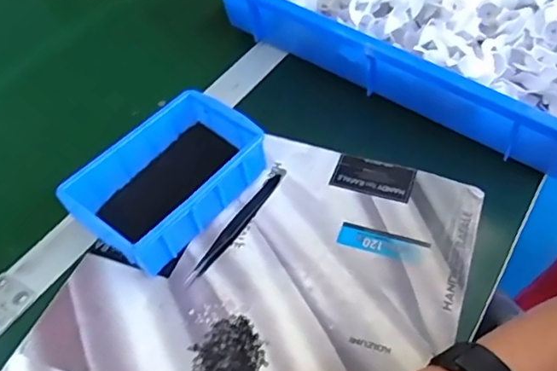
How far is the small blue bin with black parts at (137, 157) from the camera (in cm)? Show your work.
Opposite edges: (101, 240), (236, 110)
Real size across the view ≈ 15.5 cm
Size in the image = sqrt((236 - 101)^2 + (240 - 110)^2) = 187 px
Focal length ≈ 550 px
Distance from the camera = focal length * real size / size in the image = 550 * 15.5 / 187 = 45.6 cm
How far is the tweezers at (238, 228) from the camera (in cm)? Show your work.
Opposite edges: (283, 168), (187, 285)
Real size across the view ≈ 12.8 cm
Size in the image = sqrt((283 - 187)^2 + (285 - 168)^2) = 151 px
Distance from the camera = focal length * real size / size in the image = 550 * 12.8 / 151 = 46.6 cm
